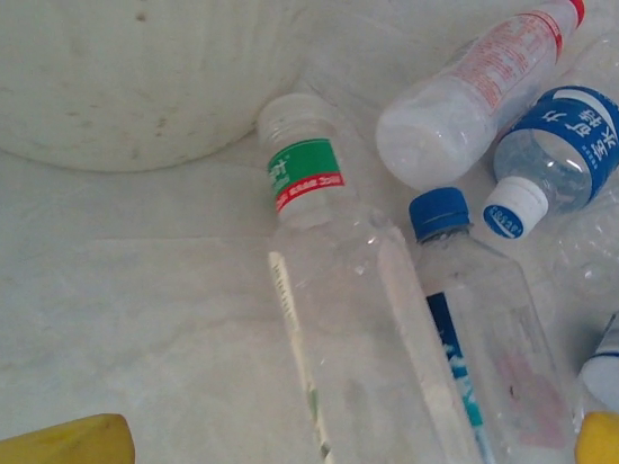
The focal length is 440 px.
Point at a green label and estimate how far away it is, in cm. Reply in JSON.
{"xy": [303, 168], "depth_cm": 20.8}
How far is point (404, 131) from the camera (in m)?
0.222
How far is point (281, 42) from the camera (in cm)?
18.0
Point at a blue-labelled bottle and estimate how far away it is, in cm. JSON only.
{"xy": [475, 287], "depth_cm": 21.0}
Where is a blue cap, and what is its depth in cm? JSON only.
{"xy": [440, 208], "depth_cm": 22.6}
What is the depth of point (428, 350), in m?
0.186
